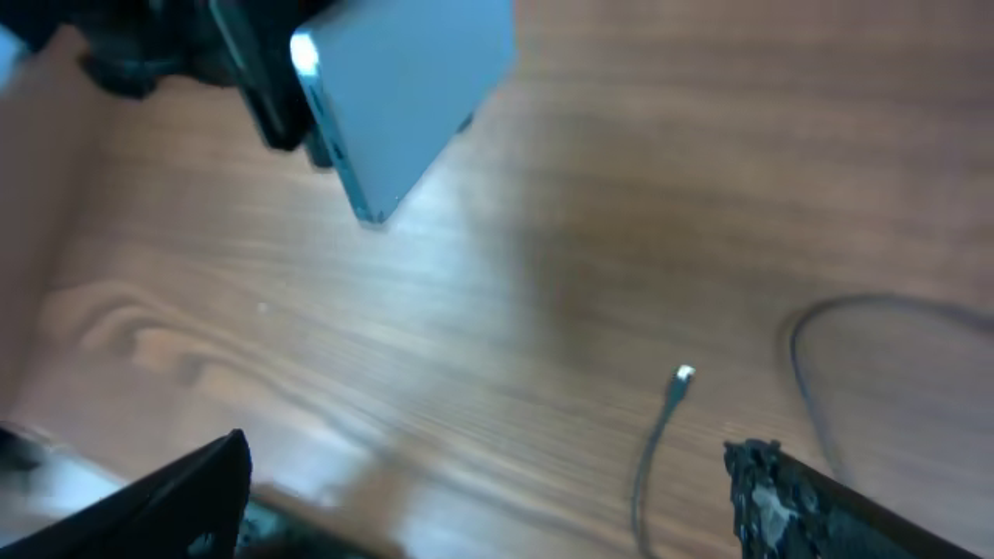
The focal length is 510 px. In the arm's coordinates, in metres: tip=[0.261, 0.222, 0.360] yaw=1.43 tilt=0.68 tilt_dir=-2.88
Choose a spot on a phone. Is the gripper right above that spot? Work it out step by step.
Phone: at (412, 93)
Going straight down, the gripper lands at: (621, 392)
Error right in the picture ≈ -0.052 m
Error up in the picture ≈ 0.121 m
Picture right, in the arm's axes = (cos(yaw), sin(yaw)) = (cos(1.43), sin(1.43)) = (0.140, 0.990)
Picture up, in the arm's axes = (-sin(yaw), cos(yaw)) = (-0.990, 0.140)
Move = error right * picture right + error up * picture up = -0.052 * (0.140, 0.990) + 0.121 * (-0.990, 0.140) = (-0.127, -0.035) m
Goal = tip + move = (0.261, 0.222) + (-0.127, -0.035) = (0.134, 0.187) m
Distance to move = sqrt((-0.127)^2 + (-0.035)^2) = 0.132 m
Lined up (within 0.02 m)? 0.132 >= 0.02, so no
